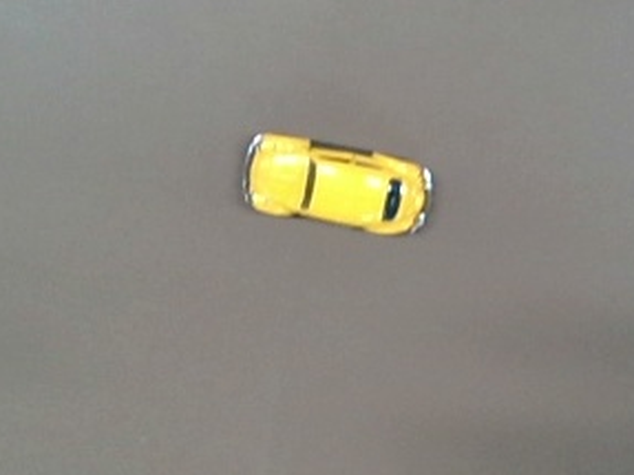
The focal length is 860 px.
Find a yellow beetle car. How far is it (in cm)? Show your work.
Pixel: (297, 175)
Edges: (246, 169), (426, 201)
Span in pixels = √((426 − 246)² + (201 − 169)²) = 183 px
Actual span ≈ 10.9 cm
Depth = focal length × actual span / span in pixels = 860 × 10.9 / 183 = 51.2 cm
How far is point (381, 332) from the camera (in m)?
0.55
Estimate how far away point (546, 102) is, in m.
0.52
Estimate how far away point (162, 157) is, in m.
0.53
